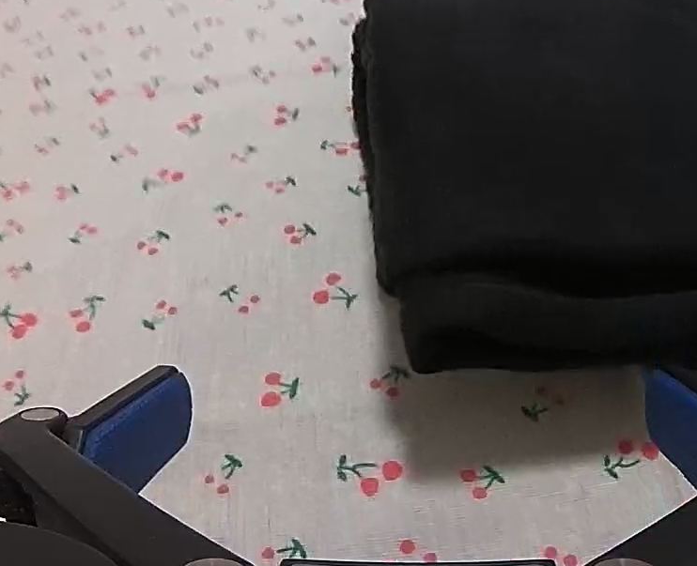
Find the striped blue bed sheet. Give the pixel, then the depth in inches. striped blue bed sheet not found
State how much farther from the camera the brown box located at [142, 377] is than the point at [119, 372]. not in frame
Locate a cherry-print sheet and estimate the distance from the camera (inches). [43, 163], 12.1in
